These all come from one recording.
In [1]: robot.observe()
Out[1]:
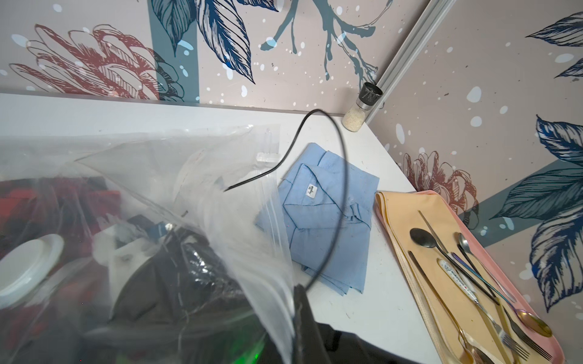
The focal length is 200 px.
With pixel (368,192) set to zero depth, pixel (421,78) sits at 138 mm.
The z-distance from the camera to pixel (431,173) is 607 mm.
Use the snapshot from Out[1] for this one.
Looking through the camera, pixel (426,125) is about 607 mm away.
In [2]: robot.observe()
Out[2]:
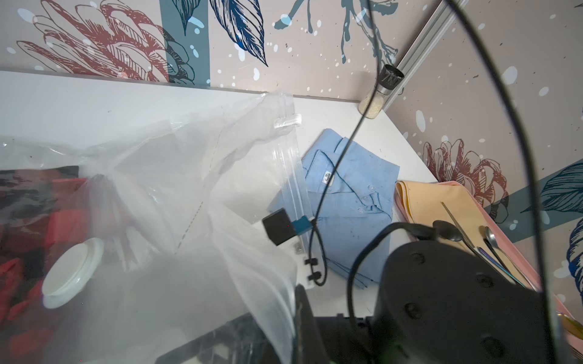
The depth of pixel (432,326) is 84 mm.
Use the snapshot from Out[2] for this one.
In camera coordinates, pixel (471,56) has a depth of 511 mm.
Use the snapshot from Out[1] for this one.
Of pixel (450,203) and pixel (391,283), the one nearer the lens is pixel (391,283).
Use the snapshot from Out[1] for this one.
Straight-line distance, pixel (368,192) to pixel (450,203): 291 mm.
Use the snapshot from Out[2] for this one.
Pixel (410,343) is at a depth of 82 mm.
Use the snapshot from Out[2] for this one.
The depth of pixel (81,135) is 309 mm.
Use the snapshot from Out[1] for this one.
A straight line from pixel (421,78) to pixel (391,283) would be 550 mm long.
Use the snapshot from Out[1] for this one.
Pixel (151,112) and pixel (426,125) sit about 719 mm from each other.
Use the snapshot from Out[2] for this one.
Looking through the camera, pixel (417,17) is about 580 mm away.
